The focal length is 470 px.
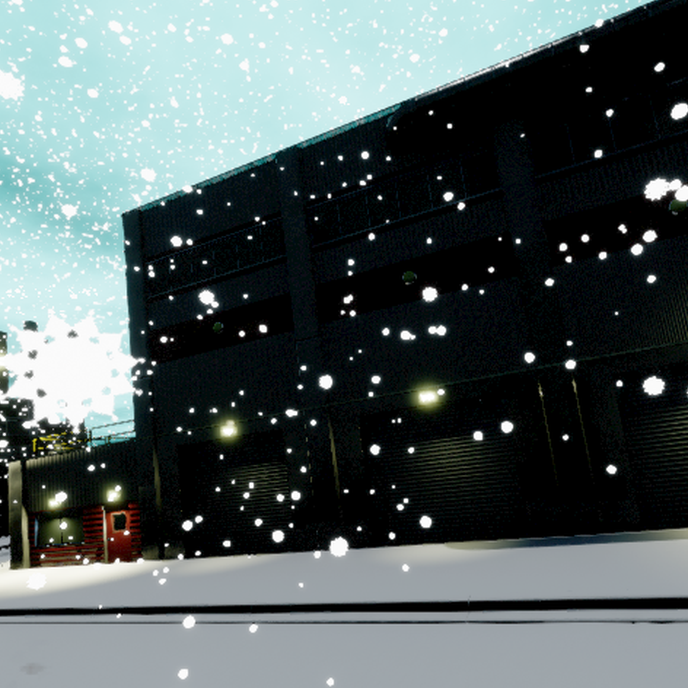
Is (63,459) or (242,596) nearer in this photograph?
(242,596)

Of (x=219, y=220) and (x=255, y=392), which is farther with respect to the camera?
(x=219, y=220)

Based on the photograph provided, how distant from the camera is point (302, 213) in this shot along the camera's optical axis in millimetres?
18068

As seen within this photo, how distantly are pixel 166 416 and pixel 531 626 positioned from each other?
1610 centimetres

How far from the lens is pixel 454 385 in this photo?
14.7 m

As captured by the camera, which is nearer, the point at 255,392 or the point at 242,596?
the point at 242,596

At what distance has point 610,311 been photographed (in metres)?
13.2

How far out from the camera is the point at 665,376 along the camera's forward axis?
1253cm

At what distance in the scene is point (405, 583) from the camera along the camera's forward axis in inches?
399

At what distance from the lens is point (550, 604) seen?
25.6ft

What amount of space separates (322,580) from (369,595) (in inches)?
86.8

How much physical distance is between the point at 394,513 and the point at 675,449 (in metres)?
8.59

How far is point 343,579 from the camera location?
11324 mm

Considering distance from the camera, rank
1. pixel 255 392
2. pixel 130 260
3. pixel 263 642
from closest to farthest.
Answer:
1. pixel 263 642
2. pixel 255 392
3. pixel 130 260

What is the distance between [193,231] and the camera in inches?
809

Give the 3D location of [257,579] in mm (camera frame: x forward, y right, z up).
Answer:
(12710, -2404, -6609)

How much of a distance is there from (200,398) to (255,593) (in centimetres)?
939

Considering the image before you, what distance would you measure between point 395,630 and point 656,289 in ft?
37.5

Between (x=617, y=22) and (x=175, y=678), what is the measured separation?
737 inches

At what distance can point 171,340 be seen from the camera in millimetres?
19268

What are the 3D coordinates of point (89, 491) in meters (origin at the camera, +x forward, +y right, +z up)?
(20.68, -10.99, -6.51)

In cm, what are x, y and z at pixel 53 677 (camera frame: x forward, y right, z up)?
(854, -537, -619)

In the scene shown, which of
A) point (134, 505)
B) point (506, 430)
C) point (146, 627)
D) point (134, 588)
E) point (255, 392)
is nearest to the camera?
point (506, 430)
